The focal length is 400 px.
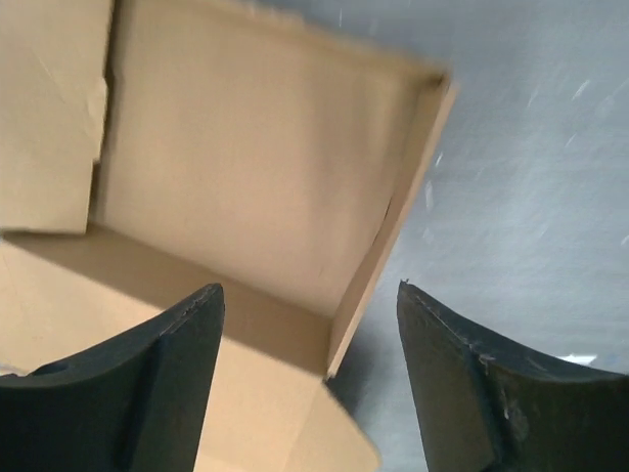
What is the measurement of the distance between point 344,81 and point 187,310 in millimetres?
199

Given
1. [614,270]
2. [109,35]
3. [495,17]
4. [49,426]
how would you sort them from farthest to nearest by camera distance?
[109,35] > [614,270] > [495,17] > [49,426]

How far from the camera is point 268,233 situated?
11.87 inches

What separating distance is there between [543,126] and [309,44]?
15.4 cm

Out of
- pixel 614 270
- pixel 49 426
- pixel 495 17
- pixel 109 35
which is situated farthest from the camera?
pixel 109 35

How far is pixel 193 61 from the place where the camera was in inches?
10.99

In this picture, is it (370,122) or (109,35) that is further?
(109,35)

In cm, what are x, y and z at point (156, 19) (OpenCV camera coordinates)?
(-10.9, -14.9, 27.7)

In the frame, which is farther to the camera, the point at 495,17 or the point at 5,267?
the point at 5,267

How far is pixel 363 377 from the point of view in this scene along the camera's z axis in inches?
12.44

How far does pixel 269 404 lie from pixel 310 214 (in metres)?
0.14

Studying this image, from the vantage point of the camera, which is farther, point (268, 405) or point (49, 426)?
point (268, 405)

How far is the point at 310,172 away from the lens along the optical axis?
282mm

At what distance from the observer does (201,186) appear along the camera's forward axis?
0.30 meters

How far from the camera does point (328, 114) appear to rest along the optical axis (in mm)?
269

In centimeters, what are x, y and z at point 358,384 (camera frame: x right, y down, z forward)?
(3.5, 11.8, 31.9)

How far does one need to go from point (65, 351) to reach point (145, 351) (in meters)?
0.31

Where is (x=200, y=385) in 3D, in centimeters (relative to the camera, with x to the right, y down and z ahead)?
(-3.4, 4.5, 12.0)

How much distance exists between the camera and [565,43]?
230mm

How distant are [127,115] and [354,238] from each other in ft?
0.63

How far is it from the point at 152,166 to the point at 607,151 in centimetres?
30.6

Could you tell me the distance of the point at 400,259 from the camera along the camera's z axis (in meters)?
0.28

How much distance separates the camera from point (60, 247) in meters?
0.30
